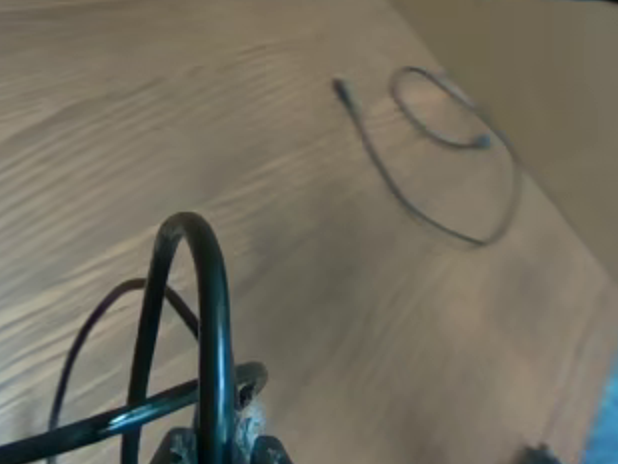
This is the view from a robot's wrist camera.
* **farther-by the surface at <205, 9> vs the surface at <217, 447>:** 59.3 cm
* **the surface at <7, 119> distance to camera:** 45.9 cm
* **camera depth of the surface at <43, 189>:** 44.9 cm
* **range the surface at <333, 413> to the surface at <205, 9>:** 42.9 cm
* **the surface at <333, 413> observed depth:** 51.8 cm
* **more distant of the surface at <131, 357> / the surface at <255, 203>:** The surface at <255, 203>
